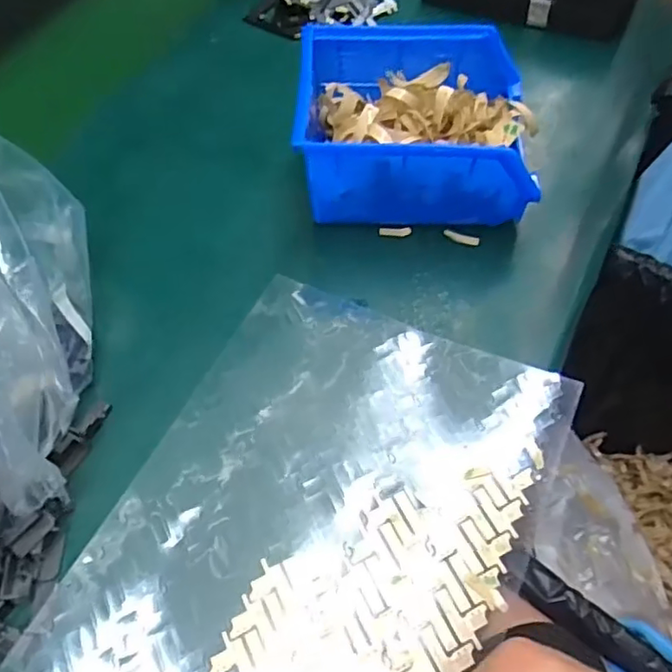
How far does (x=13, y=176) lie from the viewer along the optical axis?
0.967 ft

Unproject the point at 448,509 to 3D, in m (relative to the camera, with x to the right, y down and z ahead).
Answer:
(0.053, 0.082, 0.290)

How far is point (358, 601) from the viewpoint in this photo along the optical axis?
0.270 m

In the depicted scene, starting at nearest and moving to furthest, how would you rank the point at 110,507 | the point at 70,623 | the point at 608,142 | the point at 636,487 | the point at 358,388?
the point at 70,623 < the point at 110,507 < the point at 358,388 < the point at 608,142 < the point at 636,487

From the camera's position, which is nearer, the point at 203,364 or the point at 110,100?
the point at 203,364

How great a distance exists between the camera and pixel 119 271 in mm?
367

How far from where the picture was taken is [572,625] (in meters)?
0.404

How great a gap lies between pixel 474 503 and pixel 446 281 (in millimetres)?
131

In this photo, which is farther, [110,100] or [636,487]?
[636,487]

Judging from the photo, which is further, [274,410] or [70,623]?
[274,410]

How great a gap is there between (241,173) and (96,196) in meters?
0.094

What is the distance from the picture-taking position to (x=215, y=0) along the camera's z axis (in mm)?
493

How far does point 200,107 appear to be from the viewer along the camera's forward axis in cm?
43.5

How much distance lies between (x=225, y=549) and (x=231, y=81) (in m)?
0.328

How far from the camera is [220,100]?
43.6cm

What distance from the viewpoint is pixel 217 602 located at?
273mm

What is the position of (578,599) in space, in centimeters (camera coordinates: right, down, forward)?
(16.0, 17.4, 40.3)

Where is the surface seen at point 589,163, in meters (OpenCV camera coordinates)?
(0.169, -0.115, 0.409)

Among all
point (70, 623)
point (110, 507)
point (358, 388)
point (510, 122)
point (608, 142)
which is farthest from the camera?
point (608, 142)

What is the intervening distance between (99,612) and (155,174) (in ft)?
0.878

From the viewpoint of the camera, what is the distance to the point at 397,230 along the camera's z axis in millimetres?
380

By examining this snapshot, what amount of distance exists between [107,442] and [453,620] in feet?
0.611

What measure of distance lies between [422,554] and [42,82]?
428 millimetres
